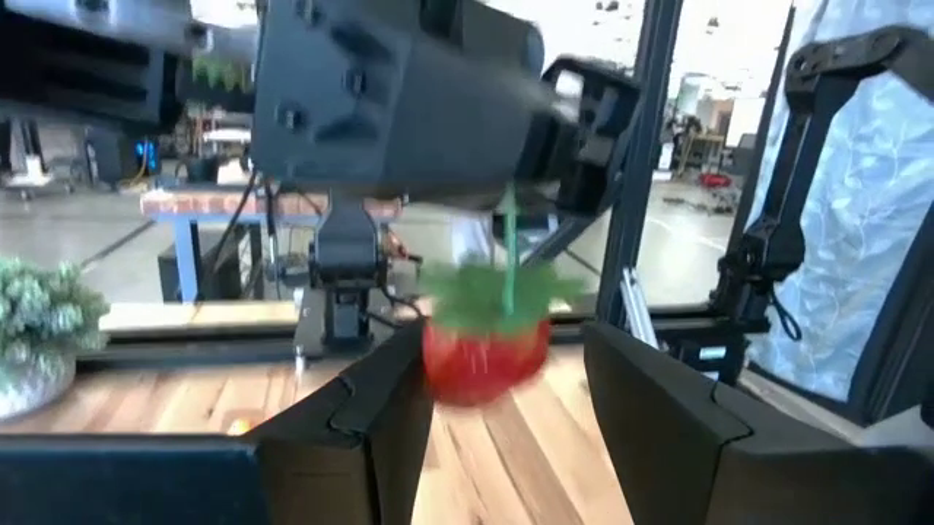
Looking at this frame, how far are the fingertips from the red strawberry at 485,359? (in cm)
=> 1.5 cm
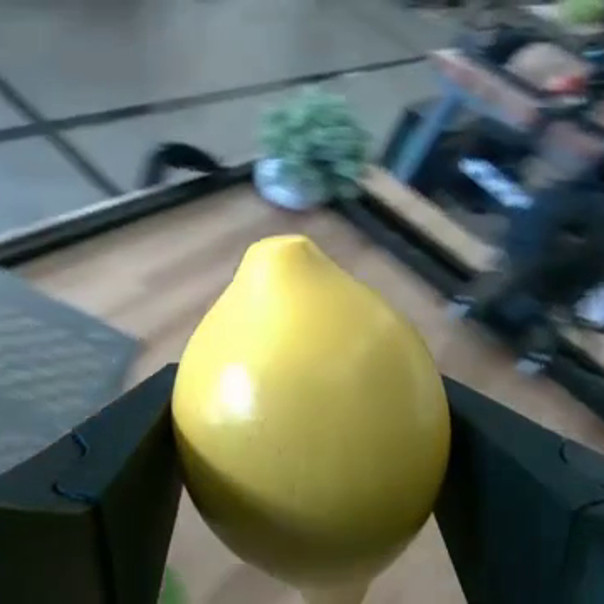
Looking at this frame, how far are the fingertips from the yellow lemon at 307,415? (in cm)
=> 4.1 cm
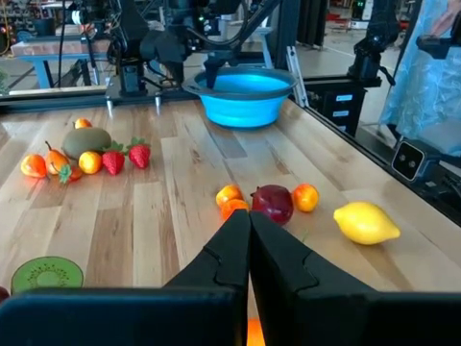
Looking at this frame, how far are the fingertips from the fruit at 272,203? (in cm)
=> 23.3 cm
